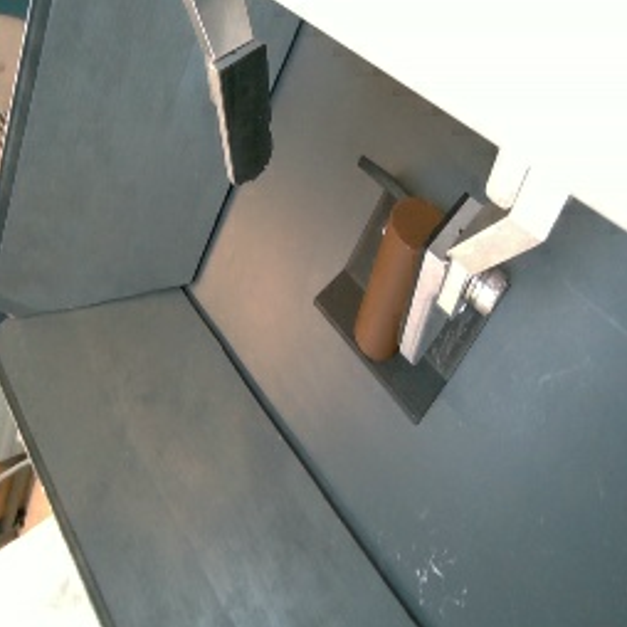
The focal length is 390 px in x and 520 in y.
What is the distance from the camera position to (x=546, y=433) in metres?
0.296

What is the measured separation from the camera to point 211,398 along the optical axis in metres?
0.422

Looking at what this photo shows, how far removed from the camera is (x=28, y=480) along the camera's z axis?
6.701 feet

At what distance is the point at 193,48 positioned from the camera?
0.373 metres

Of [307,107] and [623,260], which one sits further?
[307,107]

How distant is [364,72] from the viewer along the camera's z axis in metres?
0.352

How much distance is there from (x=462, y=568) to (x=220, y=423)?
254 mm

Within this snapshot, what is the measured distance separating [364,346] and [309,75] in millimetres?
212

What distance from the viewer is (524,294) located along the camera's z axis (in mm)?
298

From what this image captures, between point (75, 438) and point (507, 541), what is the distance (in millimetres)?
423

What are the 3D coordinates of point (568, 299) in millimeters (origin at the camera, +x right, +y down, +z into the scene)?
(188, -8, 284)

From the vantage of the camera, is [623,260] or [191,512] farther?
[191,512]

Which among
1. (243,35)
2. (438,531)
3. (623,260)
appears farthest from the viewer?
(438,531)

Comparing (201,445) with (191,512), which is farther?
(201,445)

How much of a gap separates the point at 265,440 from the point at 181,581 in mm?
124

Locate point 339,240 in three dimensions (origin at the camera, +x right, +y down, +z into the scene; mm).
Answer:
(25, -53, 373)

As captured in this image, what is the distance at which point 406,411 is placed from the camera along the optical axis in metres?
0.313

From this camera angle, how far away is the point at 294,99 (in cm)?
38.9

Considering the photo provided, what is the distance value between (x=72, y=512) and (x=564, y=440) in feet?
1.453

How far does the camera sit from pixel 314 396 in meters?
0.396

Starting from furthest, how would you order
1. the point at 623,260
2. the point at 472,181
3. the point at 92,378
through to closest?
the point at 92,378, the point at 472,181, the point at 623,260

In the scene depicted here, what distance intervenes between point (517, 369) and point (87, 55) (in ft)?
1.457

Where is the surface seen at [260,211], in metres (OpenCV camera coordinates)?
(-0.058, -0.083, 0.418)
